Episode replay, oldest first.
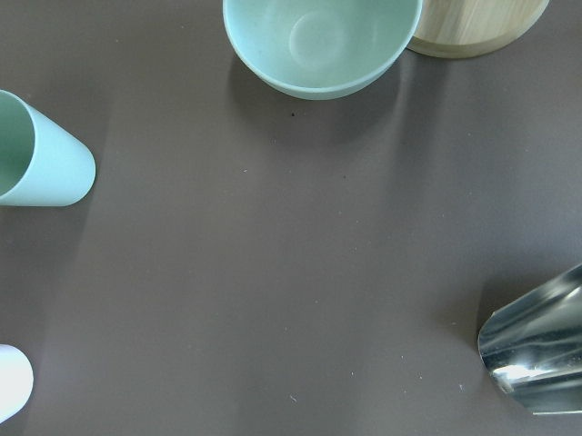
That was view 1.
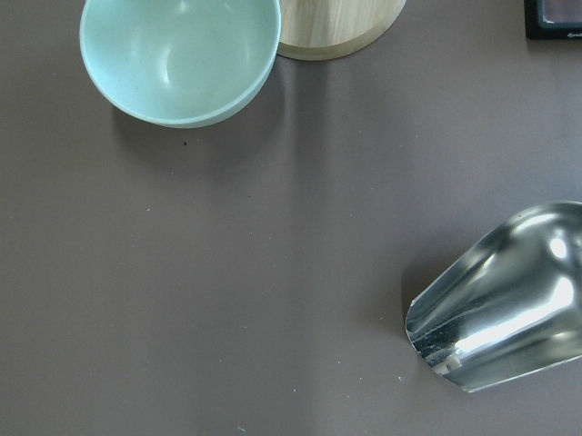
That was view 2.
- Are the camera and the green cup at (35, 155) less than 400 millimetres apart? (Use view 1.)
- yep
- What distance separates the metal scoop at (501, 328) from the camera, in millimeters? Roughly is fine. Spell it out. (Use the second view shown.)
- two hundred eighty-six millimetres
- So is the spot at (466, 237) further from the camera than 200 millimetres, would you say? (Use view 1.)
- yep
